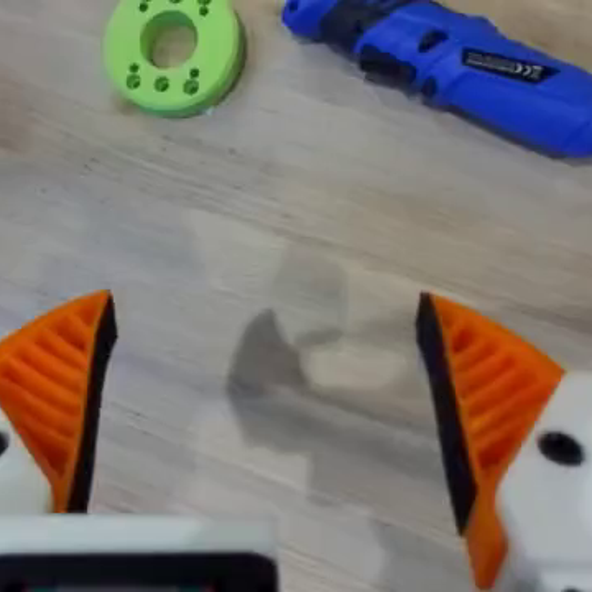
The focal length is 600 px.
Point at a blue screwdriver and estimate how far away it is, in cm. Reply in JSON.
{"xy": [431, 50], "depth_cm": 33.7}
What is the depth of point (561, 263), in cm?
35.9
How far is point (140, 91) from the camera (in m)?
0.38
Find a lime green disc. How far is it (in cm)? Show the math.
Position in the image: (176, 91)
Endpoints: (106, 58), (242, 58)
Apparent size = 242 - 106 = 136 px
Physical size ~ 8.8 cm
Depth = focal length * physical size / apparent size = 600 * 8.8 / 136 = 38.8 cm
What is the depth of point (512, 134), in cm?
34.6
